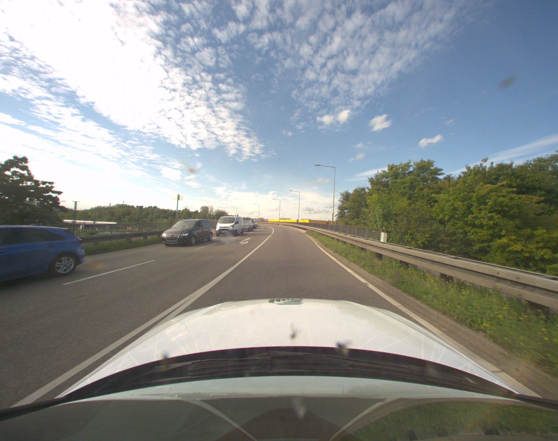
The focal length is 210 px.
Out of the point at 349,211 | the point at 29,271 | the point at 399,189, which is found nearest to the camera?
the point at 29,271

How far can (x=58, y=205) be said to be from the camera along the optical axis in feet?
43.3

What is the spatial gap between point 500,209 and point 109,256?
1990cm

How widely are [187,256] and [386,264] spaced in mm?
7631

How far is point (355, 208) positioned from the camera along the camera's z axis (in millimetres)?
26816

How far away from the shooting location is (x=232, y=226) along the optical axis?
19921 millimetres

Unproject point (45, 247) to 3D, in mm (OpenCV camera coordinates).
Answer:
(-6204, 726, 5462)

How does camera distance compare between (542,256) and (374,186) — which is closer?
(542,256)

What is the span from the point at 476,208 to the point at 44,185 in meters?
27.2

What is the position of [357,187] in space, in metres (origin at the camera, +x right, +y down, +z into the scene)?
(8.70, -3.62, 24.35)

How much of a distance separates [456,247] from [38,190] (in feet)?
76.2

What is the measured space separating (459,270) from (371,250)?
311 centimetres

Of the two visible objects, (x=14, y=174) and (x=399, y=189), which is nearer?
(x=14, y=174)

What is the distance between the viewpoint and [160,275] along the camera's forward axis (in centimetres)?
595

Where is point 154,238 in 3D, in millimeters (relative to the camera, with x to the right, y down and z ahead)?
(-8439, 1250, 13703)

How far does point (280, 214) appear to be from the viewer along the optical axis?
239ft

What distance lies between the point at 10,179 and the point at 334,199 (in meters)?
27.4

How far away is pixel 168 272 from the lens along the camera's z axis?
6.23 meters

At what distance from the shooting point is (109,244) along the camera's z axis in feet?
35.6

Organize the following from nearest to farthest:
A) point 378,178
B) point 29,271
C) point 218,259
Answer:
point 29,271 → point 218,259 → point 378,178

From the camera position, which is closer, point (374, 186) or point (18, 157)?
point (18, 157)

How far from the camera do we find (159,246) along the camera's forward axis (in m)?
12.5

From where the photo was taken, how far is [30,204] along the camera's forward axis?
13.5 metres
